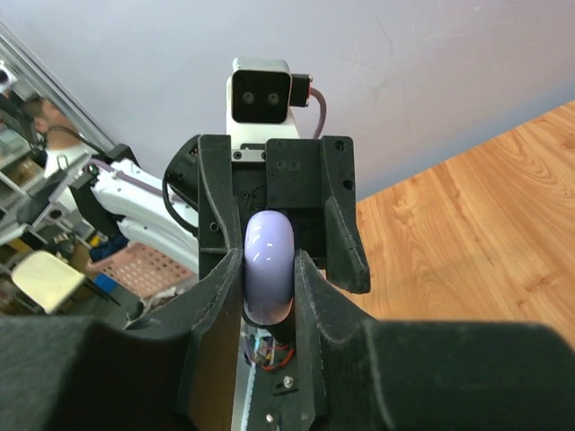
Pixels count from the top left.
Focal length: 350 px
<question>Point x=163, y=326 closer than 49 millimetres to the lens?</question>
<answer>No.</answer>
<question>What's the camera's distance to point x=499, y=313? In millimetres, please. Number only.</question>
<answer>395</answer>
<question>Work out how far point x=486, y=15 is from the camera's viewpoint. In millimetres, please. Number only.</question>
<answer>551</answer>
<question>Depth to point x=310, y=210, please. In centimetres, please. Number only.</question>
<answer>24.6</answer>
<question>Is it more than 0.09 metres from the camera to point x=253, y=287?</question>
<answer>Yes.</answer>
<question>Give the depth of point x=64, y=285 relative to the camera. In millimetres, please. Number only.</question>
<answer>2605</answer>
